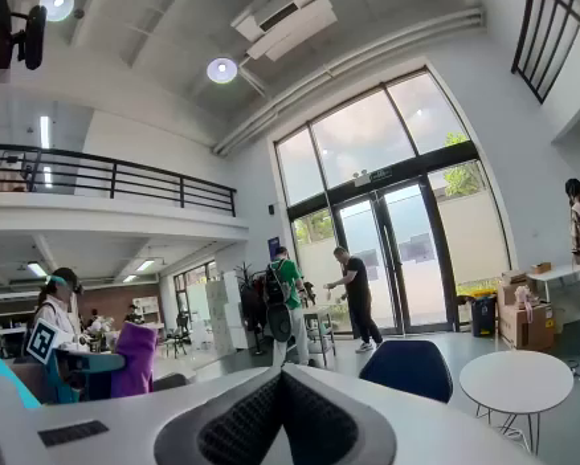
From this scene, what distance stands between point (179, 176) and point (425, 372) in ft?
14.852

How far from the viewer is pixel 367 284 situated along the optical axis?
2735 mm

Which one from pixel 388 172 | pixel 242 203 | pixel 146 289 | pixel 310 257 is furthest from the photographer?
pixel 146 289

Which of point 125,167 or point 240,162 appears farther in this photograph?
point 240,162

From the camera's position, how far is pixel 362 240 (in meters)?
3.381

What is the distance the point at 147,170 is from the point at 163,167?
39.8cm

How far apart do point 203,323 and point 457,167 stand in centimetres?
684.0

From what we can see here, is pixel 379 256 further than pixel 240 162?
No

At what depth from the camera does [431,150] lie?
2879 mm

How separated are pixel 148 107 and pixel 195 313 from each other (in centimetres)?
559.5

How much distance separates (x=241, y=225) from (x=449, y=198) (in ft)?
13.056

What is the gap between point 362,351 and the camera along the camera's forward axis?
2.484m

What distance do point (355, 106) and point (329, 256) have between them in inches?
120.17

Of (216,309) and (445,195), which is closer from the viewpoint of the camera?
(445,195)

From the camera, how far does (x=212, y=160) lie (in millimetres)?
4731

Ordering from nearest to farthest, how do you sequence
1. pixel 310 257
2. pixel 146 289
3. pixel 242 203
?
pixel 310 257
pixel 242 203
pixel 146 289

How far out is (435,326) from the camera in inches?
97.47

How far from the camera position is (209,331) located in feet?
16.617

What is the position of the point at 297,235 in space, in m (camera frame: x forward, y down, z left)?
(4.183, 0.051, -0.154)

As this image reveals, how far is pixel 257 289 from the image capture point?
361.2 centimetres

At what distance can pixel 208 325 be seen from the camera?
5181 millimetres

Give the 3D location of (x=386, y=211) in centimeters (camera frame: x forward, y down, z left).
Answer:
(319.2, -38.6, -159.4)

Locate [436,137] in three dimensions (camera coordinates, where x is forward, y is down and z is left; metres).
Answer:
(2.841, -1.671, -2.404)
